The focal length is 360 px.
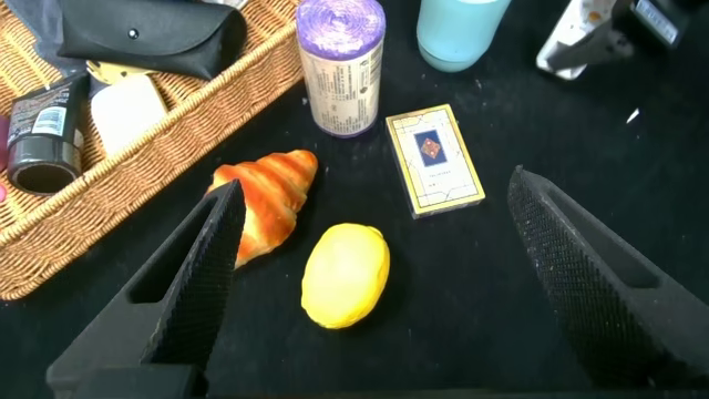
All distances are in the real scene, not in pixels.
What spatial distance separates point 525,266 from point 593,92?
199 millimetres

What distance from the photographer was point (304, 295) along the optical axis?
10.03 inches

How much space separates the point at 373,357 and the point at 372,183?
0.480 ft

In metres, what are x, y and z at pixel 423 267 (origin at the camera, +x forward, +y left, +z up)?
(0.299, -0.064, -0.058)

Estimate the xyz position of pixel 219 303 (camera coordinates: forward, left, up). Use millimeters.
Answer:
(96, 34, -28)

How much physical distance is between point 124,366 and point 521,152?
1.139 feet

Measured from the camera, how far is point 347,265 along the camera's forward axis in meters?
0.249

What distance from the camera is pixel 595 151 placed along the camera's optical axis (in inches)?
13.07

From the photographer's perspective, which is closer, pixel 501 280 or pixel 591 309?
pixel 591 309

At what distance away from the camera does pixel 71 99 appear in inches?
13.20

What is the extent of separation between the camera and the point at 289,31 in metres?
0.311

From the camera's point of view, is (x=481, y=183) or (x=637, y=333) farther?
(x=481, y=183)

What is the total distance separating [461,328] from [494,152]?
163 millimetres

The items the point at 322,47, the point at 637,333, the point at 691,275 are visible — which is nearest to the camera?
the point at 637,333

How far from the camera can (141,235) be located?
32.0cm

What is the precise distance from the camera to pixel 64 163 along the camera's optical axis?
29.7cm

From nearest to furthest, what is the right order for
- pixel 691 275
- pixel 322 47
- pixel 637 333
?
1. pixel 637 333
2. pixel 322 47
3. pixel 691 275

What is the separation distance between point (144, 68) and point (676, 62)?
0.535 m

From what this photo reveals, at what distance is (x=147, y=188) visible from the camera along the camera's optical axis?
32.1 centimetres

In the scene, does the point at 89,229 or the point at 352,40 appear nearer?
the point at 352,40

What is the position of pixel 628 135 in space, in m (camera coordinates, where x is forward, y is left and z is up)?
(0.337, -0.267, 0.059)

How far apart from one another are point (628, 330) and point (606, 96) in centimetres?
37.0

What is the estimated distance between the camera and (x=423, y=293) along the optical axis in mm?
291
